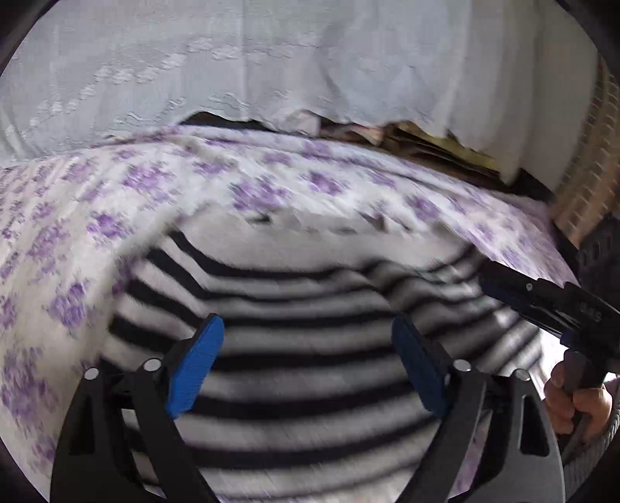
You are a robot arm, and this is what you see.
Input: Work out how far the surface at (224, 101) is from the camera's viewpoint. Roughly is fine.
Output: 40 centimeters, roughly.
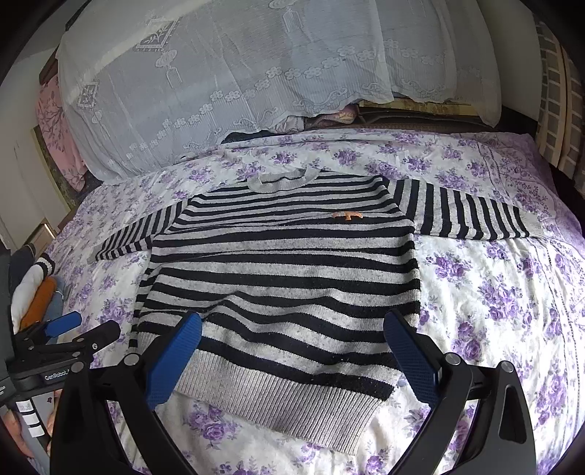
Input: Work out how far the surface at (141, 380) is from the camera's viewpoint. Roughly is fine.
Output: 6 centimeters, roughly.
